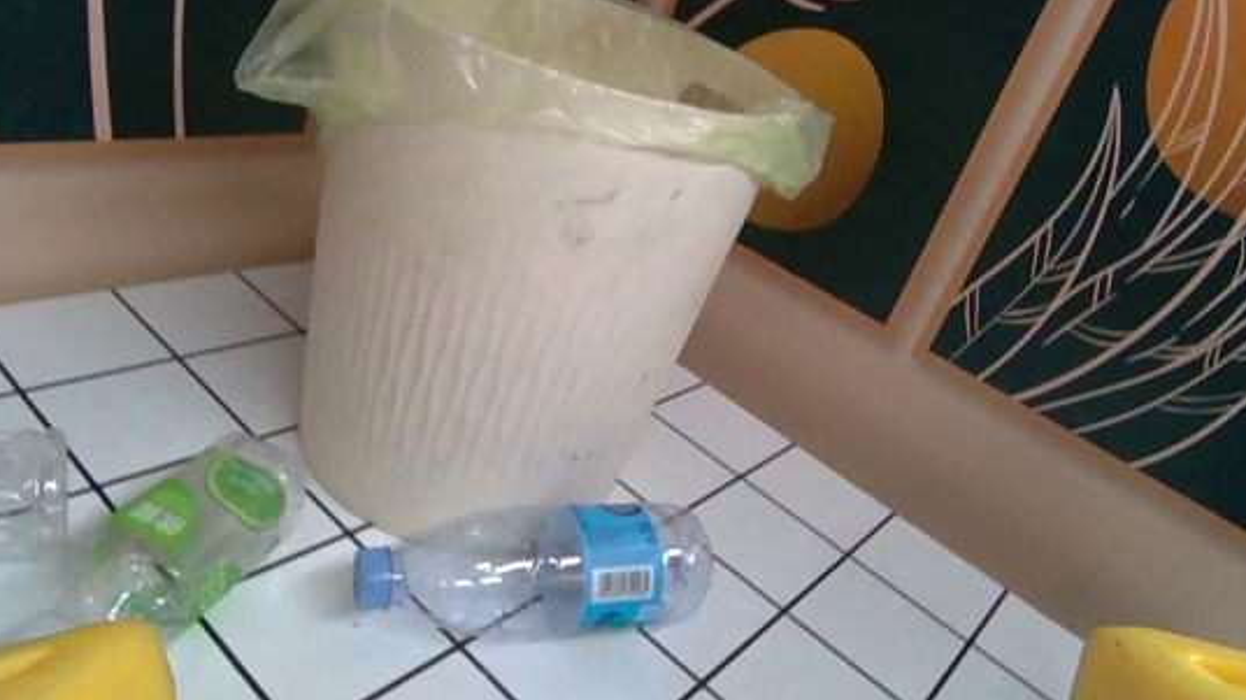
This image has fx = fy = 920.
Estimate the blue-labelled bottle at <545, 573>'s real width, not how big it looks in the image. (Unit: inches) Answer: 3.0 inches
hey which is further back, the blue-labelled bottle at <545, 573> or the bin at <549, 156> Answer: the blue-labelled bottle
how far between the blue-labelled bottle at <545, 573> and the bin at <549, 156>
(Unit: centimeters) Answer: 22.0 centimeters
